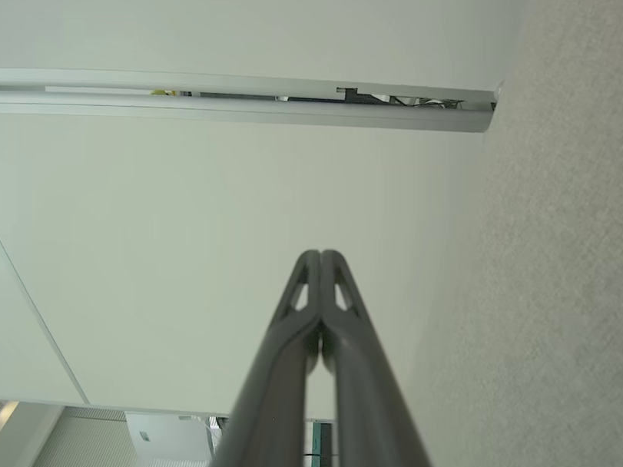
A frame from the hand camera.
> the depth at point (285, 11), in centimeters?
55.5 cm
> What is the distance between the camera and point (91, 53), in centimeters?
58.5 cm
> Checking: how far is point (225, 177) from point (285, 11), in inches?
11.0 in
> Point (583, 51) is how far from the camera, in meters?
0.206 m
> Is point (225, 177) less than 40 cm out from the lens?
no
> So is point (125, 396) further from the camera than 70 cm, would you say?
yes
